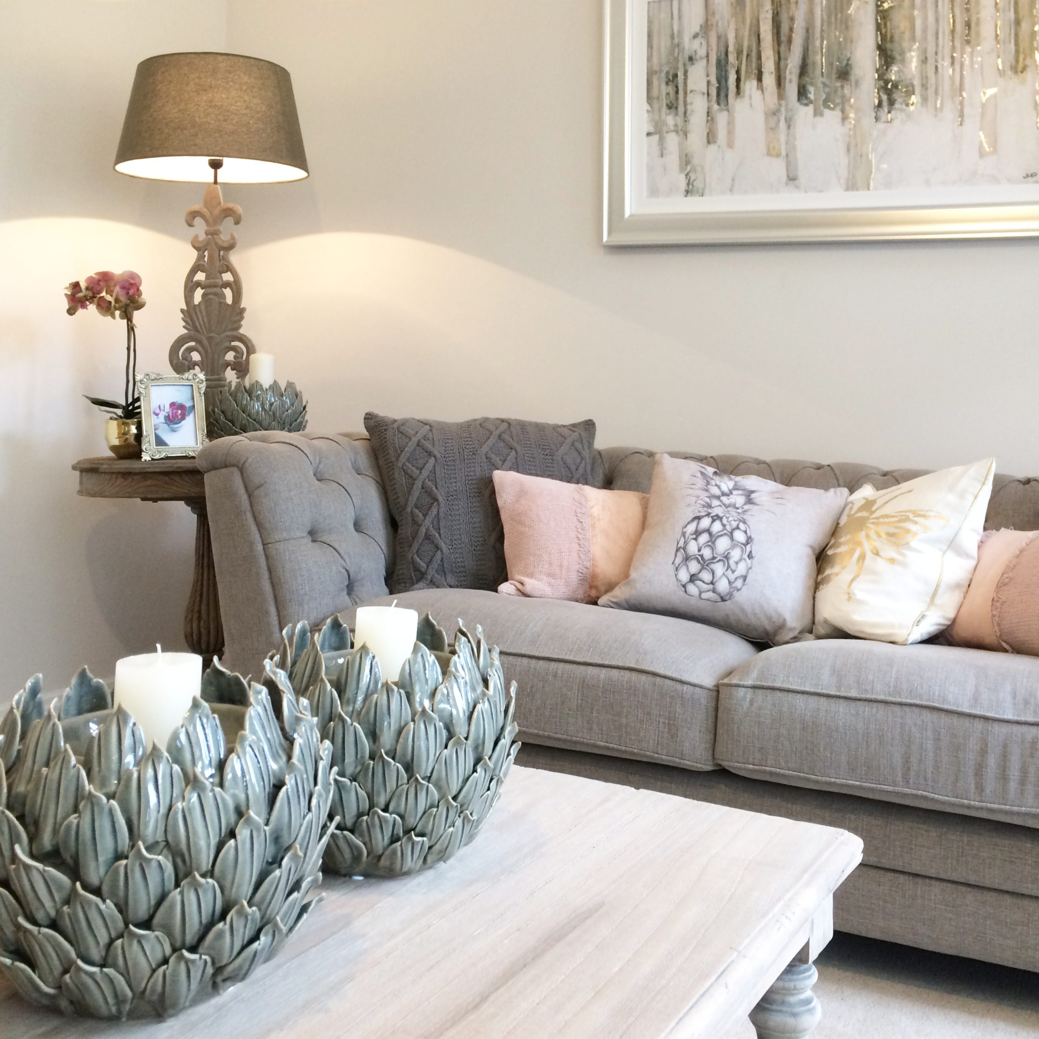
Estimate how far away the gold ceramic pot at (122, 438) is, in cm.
276.0
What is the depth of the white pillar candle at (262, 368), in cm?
278.9
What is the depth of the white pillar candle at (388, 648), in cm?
92.9
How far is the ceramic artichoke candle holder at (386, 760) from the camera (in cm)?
88.3
